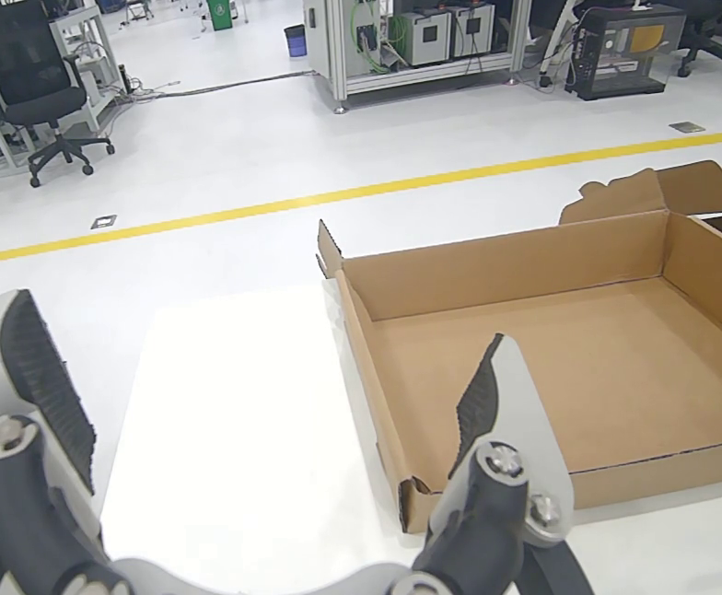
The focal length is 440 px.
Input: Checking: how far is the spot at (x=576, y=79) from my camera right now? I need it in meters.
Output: 2.971
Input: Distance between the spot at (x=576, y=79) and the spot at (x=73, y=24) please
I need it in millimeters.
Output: 3400
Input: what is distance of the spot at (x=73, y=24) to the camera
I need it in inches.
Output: 110.8
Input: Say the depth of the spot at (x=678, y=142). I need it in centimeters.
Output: 248.3
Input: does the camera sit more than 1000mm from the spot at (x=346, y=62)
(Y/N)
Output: Y
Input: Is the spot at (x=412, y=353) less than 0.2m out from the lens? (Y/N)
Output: N
